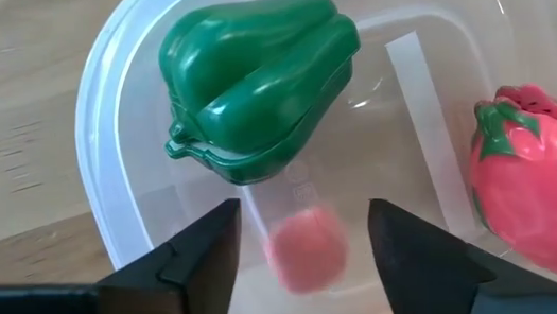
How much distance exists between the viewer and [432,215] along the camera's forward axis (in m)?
0.131

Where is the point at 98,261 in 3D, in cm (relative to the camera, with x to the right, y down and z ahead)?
(-6.4, 3.7, 12.1)

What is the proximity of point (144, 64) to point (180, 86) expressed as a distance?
3.8 centimetres

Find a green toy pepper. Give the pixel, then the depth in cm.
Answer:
[256,80], 8.1 cm

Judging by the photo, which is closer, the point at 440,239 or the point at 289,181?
the point at 440,239

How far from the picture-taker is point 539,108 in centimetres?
10.0

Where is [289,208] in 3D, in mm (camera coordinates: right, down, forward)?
(4, 19, 126)

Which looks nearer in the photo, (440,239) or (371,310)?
(440,239)

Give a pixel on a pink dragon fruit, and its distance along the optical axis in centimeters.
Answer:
(543, 185), 9.2 centimeters

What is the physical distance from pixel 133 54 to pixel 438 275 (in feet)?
0.342

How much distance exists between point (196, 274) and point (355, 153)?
0.247 ft

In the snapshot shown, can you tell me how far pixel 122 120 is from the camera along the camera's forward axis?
0.113m

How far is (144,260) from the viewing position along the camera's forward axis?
6.6 centimetres

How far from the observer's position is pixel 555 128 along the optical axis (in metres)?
0.092

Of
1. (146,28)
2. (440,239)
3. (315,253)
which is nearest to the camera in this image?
(440,239)

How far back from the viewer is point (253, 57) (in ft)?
0.269

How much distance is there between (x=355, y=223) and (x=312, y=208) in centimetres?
1.8

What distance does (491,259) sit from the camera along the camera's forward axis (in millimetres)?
68

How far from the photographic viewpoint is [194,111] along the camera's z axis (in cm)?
8.3
